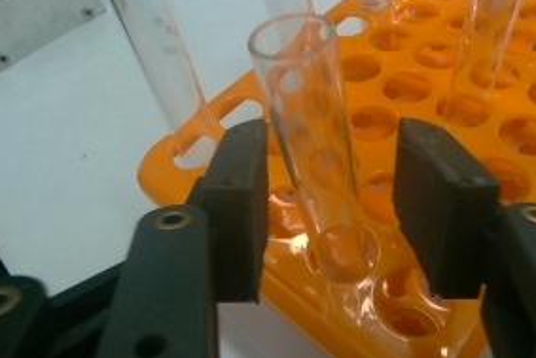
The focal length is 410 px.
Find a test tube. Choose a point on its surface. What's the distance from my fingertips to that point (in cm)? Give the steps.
Where the fingertips would meet: pixel (335, 181), depth ≈ 11.2 cm
Test tube: pixel (482, 57), depth ≈ 13.1 cm
Ahead = object depth - fingertip depth = 13.1 - 11.2 = 1.9 cm
Right of the fingertips ≈ 4.8 cm
Down from the fingertips ≈ -3.8 cm
Straight-line distance = √(ahead² + right² + down²) = √(1.9² + 4.8² + (-3.8)²) = 6.4 cm
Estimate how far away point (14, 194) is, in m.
0.215
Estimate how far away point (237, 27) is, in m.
0.290
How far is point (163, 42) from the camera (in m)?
0.112
